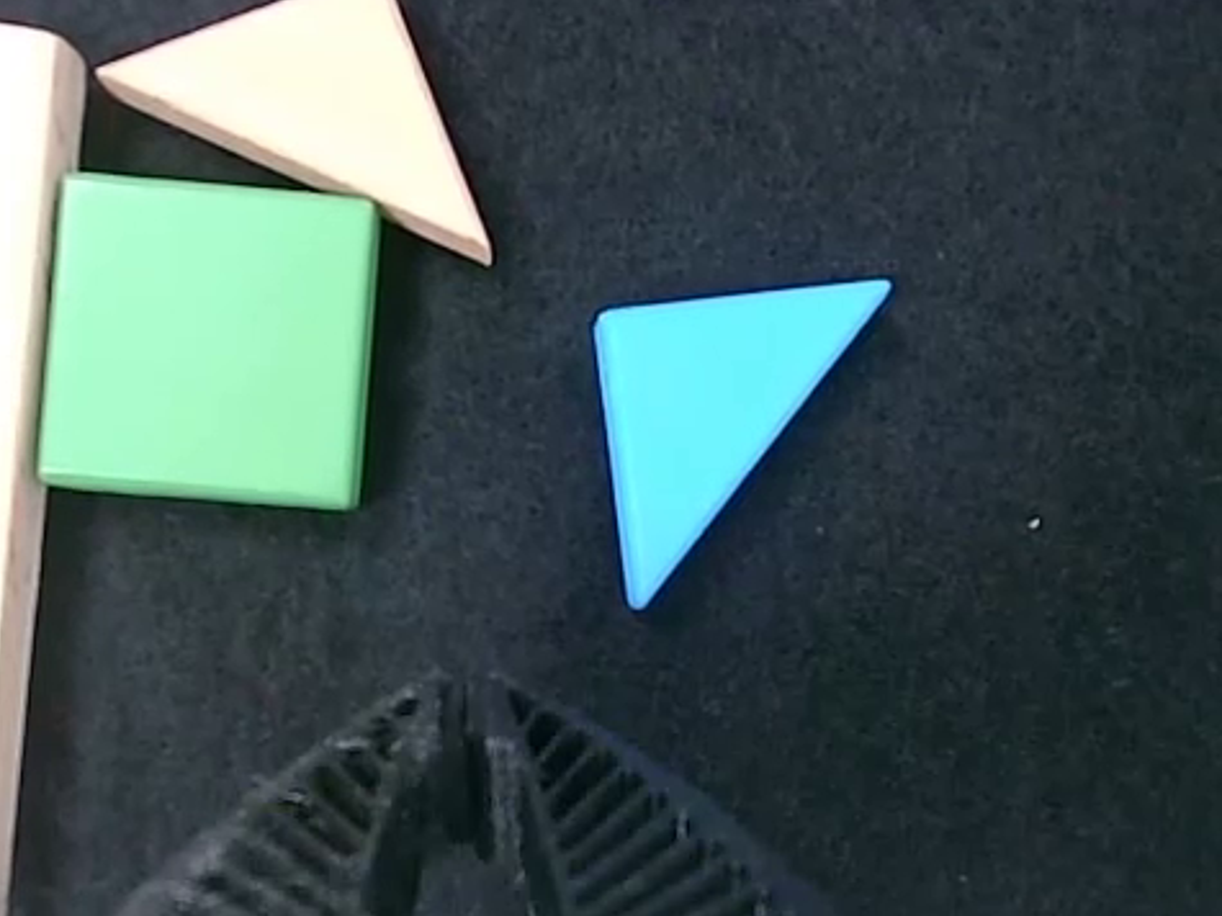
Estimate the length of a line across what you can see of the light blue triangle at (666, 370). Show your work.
Real size ≈ 2.5 cm
Endpoints: (597, 316), (767, 449)
Size in pixels = √((767 - 597)² + (449 - 316)²) = 216 px
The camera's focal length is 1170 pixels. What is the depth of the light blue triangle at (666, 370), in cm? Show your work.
Distance = focal length × real size / size in pixels = 1170 × 2.5 / 216 = 13.5 cm
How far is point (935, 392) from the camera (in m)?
0.14
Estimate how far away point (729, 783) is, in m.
0.14
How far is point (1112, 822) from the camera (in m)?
0.14
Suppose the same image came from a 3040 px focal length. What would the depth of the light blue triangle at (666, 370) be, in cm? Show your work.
Distance = focal length × real size / size in pixels = 3040 × 2.5 / 216 = 35.2 cm
